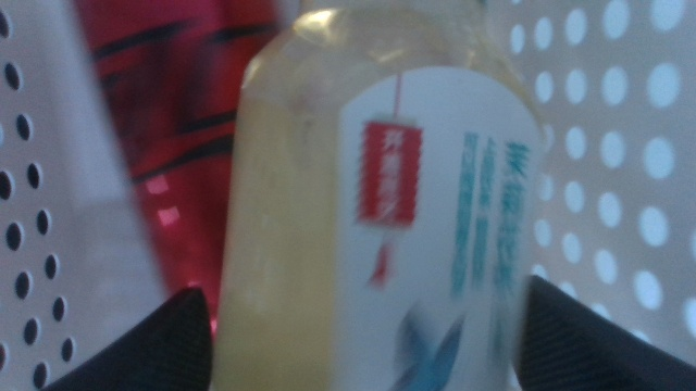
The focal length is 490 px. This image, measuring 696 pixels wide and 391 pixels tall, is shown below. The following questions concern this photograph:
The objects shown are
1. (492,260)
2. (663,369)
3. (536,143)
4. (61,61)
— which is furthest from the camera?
(61,61)

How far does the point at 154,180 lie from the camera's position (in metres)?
0.179

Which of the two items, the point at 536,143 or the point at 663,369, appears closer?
the point at 663,369

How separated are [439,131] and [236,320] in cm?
5.4

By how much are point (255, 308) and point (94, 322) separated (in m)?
0.115

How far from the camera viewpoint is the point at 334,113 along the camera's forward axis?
8.7 centimetres

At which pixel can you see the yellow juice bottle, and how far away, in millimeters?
(370, 217), 88 millimeters

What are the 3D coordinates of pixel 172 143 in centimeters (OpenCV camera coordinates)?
(-6.3, -1.8, 17.6)

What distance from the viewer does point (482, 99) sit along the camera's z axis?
0.097 meters

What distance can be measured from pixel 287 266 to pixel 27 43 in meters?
0.123

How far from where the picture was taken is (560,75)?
0.193 metres

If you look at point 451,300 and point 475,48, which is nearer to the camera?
point 451,300

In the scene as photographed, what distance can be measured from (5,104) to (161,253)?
0.070 metres

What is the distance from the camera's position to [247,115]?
104 millimetres

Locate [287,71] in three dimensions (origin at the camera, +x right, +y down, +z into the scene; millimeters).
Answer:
(-13, -26, 103)

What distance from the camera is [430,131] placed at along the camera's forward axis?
0.298ft

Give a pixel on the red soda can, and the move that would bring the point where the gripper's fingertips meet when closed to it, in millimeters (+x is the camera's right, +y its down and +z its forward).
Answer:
[174,120], offset (-65, -57, 55)

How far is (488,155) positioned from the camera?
3.87 inches

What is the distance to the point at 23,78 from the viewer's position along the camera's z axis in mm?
151
